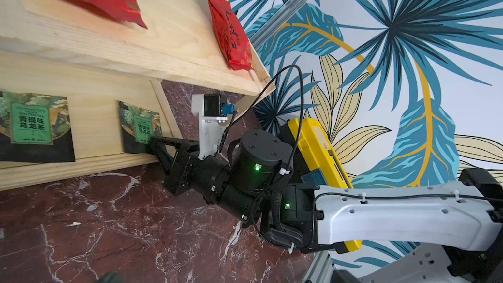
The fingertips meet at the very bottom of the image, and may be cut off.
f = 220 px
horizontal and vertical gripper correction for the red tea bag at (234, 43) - right 1.0 cm; up 8.2 cm
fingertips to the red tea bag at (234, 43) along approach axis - 24.0 cm
